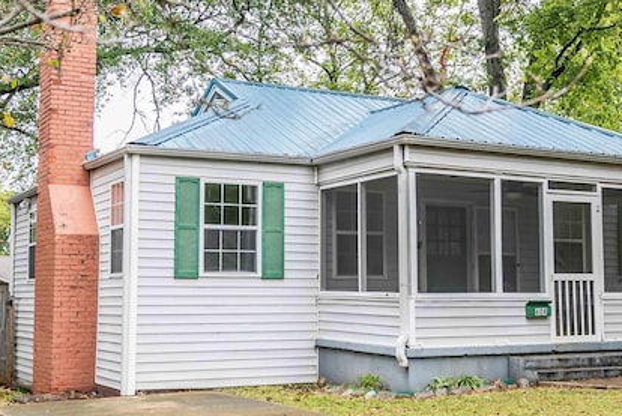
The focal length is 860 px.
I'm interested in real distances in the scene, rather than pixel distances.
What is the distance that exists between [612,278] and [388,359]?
6.66 metres

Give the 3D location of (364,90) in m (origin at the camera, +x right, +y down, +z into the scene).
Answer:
(1.62, -3.55, 26.02)

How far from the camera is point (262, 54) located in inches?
814

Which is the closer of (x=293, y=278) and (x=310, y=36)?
(x=310, y=36)

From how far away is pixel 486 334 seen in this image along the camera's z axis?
1147cm

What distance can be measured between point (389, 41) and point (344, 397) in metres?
7.41

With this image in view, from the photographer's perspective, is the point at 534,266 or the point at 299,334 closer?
the point at 299,334

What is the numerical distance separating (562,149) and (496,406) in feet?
13.8

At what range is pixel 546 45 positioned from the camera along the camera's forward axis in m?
22.8

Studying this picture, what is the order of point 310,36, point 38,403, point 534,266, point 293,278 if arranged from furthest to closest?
1. point 534,266
2. point 293,278
3. point 38,403
4. point 310,36

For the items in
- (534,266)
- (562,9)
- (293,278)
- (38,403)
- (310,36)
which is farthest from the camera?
(562,9)

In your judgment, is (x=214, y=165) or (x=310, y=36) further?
(x=214, y=165)

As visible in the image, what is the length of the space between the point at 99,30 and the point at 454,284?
26.3 ft

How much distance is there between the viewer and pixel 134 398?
10550mm

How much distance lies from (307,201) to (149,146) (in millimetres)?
2515

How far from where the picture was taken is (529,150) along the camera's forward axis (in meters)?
11.9

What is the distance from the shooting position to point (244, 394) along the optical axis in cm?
1117

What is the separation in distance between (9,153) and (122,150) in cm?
1065

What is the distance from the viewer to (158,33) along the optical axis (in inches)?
704

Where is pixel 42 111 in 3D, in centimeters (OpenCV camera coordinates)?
(-395, -142, 1279)

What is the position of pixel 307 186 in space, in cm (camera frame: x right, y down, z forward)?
(-5, -31, 1267)

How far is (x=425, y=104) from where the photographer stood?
3.82 meters

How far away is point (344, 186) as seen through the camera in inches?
492
